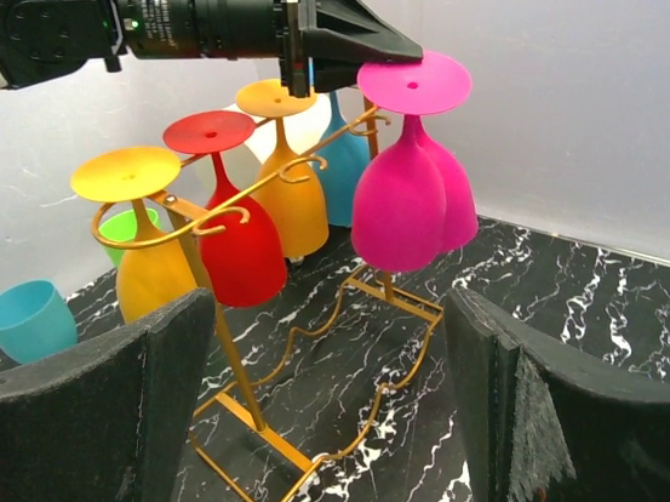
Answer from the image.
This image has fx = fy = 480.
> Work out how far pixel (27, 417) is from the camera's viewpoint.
The camera is 2.4 inches from pixel (27, 417).
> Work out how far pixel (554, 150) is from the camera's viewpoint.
The camera is 27.9 inches from pixel (554, 150).
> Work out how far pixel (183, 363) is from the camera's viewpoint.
The camera is 4.8 inches from pixel (183, 363).
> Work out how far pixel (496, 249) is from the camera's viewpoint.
The camera is 29.3 inches from pixel (496, 249).
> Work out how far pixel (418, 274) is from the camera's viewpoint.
The camera is 28.5 inches from pixel (418, 274).
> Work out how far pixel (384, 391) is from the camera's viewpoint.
The camera is 22.4 inches from pixel (384, 391).
